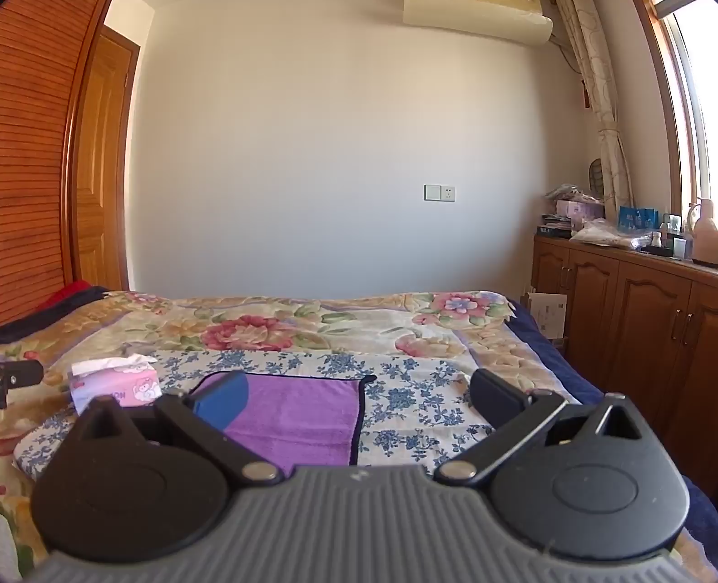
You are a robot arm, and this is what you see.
Measured from the camera, the farther of the wooden cabinet at 631,313 and the spot at pixel 456,156 is the spot at pixel 456,156.
Measured from the camera, the farther of the spot at pixel 379,400 and the spot at pixel 574,235 is the spot at pixel 574,235.
Measured from the camera, the farther of the spot at pixel 81,226 and the spot at pixel 208,152 is the spot at pixel 208,152.
The camera sees the spot at pixel 142,71 at a depth of 1.56 m.
The depth of the spot at pixel 202,203 is 1.78 m.
